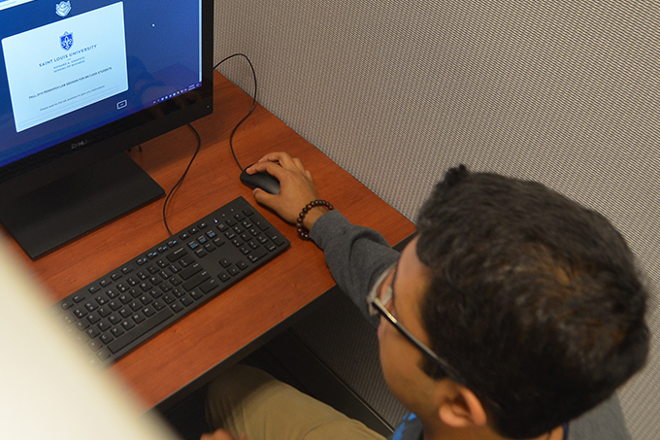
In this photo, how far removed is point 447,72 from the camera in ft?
3.48

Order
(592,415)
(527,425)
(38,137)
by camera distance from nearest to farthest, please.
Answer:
(527,425) < (592,415) < (38,137)

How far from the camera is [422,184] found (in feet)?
3.93

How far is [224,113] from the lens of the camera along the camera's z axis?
4.46ft

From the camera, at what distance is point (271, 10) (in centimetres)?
126

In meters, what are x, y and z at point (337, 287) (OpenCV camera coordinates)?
(0.01, 0.11, 1.08)

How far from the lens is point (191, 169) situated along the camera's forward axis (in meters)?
1.22

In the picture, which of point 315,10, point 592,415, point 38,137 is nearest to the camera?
point 592,415

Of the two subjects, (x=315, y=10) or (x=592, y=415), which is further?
(x=315, y=10)

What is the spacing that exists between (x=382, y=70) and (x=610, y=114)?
0.38 m

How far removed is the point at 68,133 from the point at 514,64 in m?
0.68

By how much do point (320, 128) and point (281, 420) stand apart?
55 centimetres

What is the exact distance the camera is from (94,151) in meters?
1.08

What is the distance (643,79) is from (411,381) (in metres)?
0.47

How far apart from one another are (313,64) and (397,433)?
0.68 metres

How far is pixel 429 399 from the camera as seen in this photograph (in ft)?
2.48

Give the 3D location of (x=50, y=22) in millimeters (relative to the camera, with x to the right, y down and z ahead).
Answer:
(-382, -270, 892)

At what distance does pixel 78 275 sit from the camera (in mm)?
1009

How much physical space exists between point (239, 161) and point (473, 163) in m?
0.43

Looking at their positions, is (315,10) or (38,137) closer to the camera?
(38,137)

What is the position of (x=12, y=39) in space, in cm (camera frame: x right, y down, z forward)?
(-42, -24, 86)

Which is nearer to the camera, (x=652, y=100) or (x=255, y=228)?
(x=652, y=100)

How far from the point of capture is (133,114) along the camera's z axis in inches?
43.4
